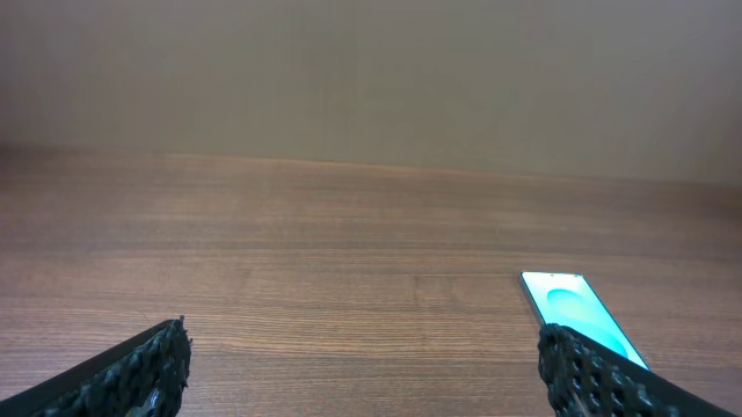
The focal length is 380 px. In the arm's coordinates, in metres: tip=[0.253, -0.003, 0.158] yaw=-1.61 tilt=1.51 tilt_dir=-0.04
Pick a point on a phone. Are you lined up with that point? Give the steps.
Phone: pixel (565, 301)
Spot straight below the gripper: below the image
Error right in the image: about 0.203 m
Error up in the image: about 0.209 m
Image right, in the arm's axes = (cos(yaw), sin(yaw)) = (cos(-1.61), sin(-1.61)) = (-0.039, -0.999)
Image up, in the arm's axes = (-sin(yaw), cos(yaw)) = (0.999, -0.039)
Move = error right * image right + error up * image up = 0.203 * (-0.039, -0.999) + 0.209 * (0.999, -0.039) = (0.201, -0.211) m
Target = tip + move = (0.253, -0.003) + (0.201, -0.211) = (0.454, -0.214) m
Length of the move = sqrt(0.201^2 + (-0.211)^2) = 0.291 m
Lined up (within 0.02 m)? 0.291 >= 0.02, so no
